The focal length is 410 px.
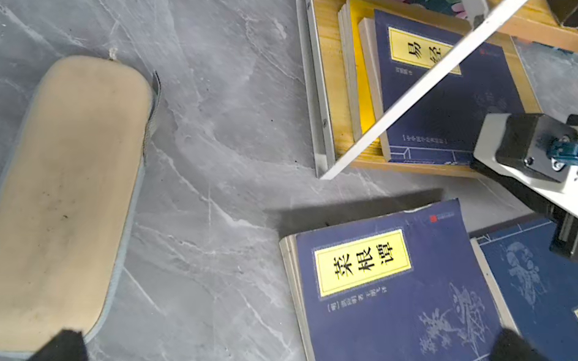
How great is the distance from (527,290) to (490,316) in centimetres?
5.6

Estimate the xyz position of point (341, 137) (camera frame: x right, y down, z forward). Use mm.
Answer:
(44, -36, 350)

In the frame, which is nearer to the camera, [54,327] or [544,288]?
[54,327]

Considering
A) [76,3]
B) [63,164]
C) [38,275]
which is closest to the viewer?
[38,275]

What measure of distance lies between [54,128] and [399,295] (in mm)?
279

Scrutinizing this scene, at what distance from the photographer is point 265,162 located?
1.171ft

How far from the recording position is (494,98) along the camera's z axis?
0.41 meters

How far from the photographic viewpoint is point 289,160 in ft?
1.20

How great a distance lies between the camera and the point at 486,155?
0.26 m

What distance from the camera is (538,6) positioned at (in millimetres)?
210

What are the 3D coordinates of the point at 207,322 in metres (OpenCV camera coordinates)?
(-0.056, 0.088, 0.298)

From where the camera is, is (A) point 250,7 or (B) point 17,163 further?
(A) point 250,7

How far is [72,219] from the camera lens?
24.3cm

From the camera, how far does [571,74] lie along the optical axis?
0.63 m

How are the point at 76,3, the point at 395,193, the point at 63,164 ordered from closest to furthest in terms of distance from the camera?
the point at 63,164
the point at 76,3
the point at 395,193

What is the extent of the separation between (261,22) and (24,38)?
0.690ft

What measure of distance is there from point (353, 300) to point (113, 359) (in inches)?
6.58

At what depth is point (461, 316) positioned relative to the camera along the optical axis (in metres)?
0.37

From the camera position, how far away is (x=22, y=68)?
30.4 centimetres

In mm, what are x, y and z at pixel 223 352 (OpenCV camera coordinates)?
(-44, 106, 295)

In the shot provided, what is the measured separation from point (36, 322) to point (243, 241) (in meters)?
0.14

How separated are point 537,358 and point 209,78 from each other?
0.33 m

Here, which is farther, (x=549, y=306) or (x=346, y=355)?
(x=549, y=306)
